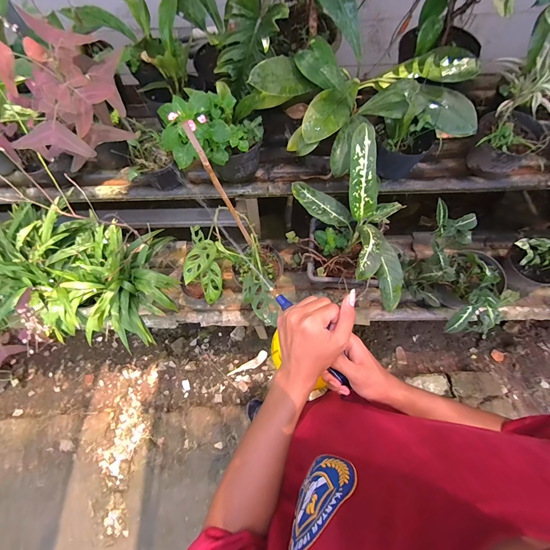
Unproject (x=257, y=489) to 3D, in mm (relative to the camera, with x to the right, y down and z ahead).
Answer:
(-19, 230, 318)

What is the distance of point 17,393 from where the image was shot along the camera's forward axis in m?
1.49

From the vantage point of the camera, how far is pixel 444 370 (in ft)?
4.80

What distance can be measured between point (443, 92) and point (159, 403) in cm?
164.4

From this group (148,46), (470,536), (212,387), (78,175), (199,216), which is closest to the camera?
(470,536)

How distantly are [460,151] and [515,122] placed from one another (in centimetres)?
14.9

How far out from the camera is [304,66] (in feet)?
2.46

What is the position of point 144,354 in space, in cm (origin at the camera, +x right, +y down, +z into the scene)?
(-68.4, 41.5, 155.1)

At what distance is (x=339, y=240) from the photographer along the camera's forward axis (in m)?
1.04

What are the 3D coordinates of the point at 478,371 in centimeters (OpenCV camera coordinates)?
(98.5, 46.9, 143.5)

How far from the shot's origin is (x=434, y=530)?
185mm

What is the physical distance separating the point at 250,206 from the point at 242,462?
0.83m

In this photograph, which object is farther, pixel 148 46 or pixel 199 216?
pixel 199 216

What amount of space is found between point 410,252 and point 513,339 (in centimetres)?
82.6

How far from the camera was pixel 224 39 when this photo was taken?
825 millimetres

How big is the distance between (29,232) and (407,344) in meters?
1.62

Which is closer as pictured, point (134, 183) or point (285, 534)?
point (285, 534)

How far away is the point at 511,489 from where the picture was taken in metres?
0.20

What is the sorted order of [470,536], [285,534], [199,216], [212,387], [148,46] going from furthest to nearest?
[212,387] → [199,216] → [148,46] → [285,534] → [470,536]

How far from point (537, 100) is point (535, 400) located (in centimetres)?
131.1

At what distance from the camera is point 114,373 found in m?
1.52

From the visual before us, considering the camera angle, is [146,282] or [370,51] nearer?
[146,282]

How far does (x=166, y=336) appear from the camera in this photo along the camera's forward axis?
1568 mm
